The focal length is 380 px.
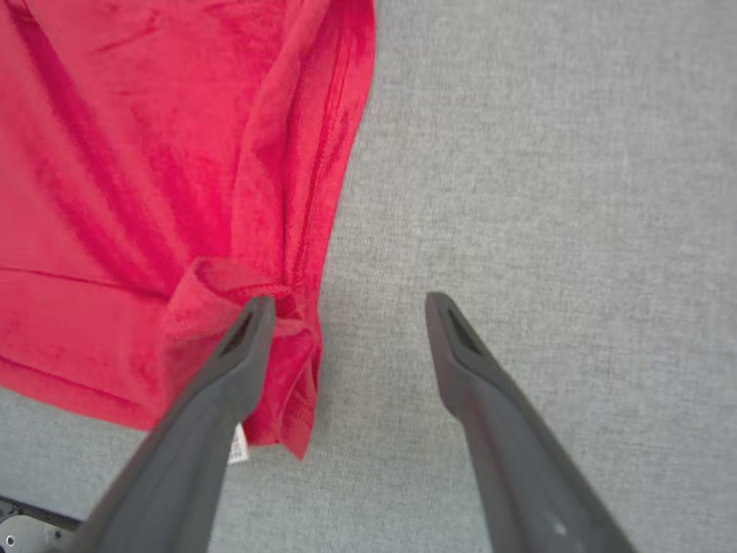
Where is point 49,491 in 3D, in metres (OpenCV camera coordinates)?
(-0.161, 0.109, 0.172)

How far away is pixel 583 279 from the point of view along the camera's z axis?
0.165 meters

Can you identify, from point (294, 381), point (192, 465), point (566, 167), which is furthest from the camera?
point (566, 167)

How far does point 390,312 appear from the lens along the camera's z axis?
6.46 inches

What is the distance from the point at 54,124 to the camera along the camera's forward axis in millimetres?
170

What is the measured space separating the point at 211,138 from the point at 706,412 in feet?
0.804

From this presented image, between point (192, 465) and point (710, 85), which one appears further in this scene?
point (710, 85)

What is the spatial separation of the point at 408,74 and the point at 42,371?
0.223m

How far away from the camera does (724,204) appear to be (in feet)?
0.556

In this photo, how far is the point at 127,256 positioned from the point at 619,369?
0.221m

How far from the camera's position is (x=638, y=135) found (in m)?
0.172

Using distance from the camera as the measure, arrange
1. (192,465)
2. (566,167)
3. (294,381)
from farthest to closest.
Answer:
(566,167)
(294,381)
(192,465)

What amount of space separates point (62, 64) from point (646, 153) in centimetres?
28.1

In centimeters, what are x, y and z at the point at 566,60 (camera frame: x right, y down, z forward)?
(8.9, -9.7, 17.6)

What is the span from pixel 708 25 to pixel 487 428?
22.7 centimetres

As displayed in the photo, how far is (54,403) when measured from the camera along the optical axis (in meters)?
0.165

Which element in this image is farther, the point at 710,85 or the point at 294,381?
the point at 710,85

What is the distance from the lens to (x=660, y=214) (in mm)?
168

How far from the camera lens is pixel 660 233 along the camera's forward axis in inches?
6.59

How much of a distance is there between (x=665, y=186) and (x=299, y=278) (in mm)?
162

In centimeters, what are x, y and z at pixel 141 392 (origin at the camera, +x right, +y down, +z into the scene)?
(-10.1, 5.2, 15.9)

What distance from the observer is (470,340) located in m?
0.089

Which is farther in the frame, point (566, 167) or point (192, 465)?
point (566, 167)
